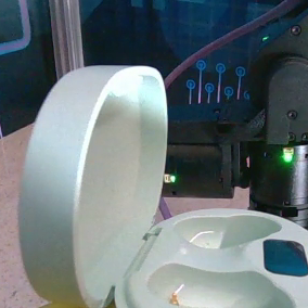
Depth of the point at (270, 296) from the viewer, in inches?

2.7 in

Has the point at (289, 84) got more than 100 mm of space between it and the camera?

yep

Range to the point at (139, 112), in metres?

0.099 m

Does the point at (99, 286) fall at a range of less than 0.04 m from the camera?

nope

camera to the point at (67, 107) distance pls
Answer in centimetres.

5.9 cm

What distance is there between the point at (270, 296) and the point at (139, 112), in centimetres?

5.1 cm

